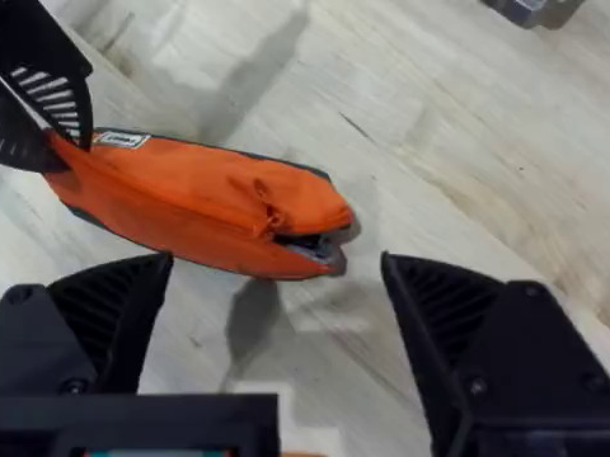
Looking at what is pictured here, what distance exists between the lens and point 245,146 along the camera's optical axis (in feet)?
1.22

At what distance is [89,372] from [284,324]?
251mm

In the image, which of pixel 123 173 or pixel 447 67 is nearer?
pixel 123 173

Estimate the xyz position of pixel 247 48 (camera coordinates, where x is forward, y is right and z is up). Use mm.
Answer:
(381, -48, 149)

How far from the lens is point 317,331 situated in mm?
352

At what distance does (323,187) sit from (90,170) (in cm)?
14.7

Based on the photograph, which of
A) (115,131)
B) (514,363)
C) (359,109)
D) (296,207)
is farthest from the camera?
(359,109)

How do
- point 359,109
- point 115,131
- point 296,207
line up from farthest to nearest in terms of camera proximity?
point 359,109 > point 115,131 > point 296,207

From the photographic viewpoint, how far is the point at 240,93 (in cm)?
37.7

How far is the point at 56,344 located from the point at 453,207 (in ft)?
0.98

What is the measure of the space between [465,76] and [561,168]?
0.318 ft

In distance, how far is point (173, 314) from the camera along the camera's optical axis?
362 mm

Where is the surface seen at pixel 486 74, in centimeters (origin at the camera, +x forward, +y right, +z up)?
(36.3, 13.7, 11.8)

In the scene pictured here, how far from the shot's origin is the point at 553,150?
0.35m

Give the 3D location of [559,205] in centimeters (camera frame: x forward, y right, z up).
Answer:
(34.8, 18.3, 1.7)

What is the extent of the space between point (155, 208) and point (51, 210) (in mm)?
156

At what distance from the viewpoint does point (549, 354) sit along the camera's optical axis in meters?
0.12

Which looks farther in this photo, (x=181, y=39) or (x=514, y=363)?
(x=181, y=39)

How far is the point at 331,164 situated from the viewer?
365 millimetres

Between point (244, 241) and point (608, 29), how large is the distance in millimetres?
314

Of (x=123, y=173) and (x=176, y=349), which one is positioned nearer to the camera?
(x=123, y=173)

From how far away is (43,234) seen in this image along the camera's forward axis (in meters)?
0.38

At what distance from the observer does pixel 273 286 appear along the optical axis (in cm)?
35.8
